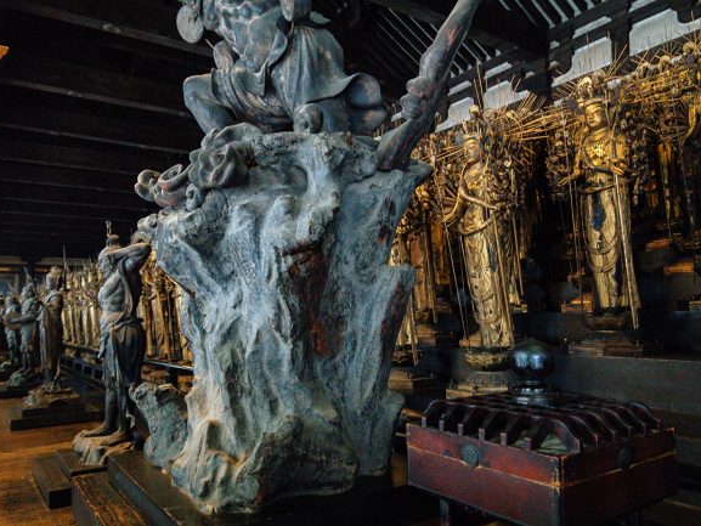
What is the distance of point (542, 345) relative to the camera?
1.14 meters

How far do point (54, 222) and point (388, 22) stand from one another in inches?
295

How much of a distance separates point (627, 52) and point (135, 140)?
16.9 ft

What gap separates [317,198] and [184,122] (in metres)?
7.93

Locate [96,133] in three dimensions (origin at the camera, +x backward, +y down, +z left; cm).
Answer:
(-645, -146, 285)

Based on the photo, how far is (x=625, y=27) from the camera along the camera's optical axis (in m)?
4.68

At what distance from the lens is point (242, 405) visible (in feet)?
5.15

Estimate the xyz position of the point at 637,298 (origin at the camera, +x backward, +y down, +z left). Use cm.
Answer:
(-327, 20, -164)

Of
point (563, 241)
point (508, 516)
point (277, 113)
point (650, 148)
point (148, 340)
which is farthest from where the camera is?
point (148, 340)

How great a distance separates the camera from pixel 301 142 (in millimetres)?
1562

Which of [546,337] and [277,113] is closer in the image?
[277,113]

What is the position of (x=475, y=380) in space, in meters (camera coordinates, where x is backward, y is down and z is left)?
(-3.50, 0.72, -0.77)

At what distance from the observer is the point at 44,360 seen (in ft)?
17.7

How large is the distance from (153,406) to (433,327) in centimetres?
311

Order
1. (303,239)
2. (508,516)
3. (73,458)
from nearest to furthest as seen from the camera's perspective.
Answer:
1. (508,516)
2. (303,239)
3. (73,458)

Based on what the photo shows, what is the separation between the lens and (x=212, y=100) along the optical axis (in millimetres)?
2015

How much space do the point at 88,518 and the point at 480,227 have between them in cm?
260

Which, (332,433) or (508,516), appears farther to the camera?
(332,433)

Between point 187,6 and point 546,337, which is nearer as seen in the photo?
point 187,6

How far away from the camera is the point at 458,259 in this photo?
5259 millimetres

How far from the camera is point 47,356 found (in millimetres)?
5386

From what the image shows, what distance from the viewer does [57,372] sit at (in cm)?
553

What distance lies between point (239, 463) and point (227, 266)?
54 centimetres
